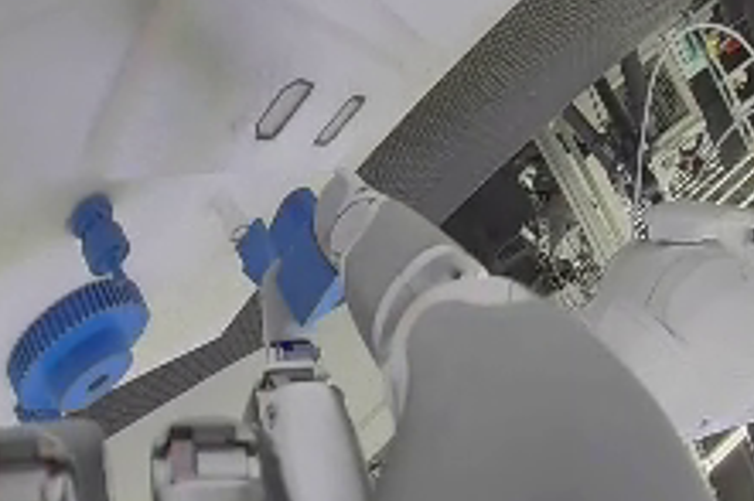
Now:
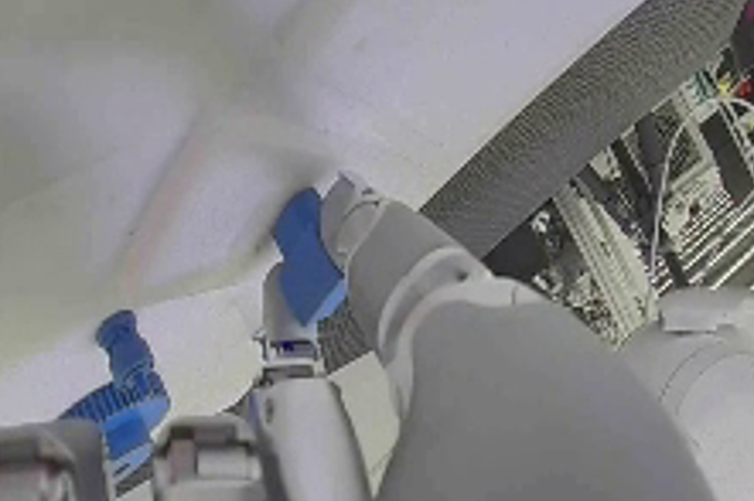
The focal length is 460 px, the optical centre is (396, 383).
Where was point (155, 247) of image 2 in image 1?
[129, 118]
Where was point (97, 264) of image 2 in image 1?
[70, 131]
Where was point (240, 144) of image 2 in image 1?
[215, 5]
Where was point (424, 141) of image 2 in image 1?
[402, 31]
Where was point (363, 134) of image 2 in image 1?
[339, 12]
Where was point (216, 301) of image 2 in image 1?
[194, 196]
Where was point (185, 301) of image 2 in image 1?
[162, 187]
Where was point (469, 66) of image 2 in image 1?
out of view
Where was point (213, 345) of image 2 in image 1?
[192, 254]
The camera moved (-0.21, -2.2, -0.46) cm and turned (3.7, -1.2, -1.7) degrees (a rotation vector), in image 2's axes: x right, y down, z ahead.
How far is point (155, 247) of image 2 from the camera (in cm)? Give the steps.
Same point in image 1: (129, 118)
Lens distortion: too large to triangulate
Depth ≈ 11.1 cm
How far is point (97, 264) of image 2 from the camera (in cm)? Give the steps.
Same point in image 1: (70, 131)
Lens distortion: too large to triangulate
Depth ≈ 9.9 cm
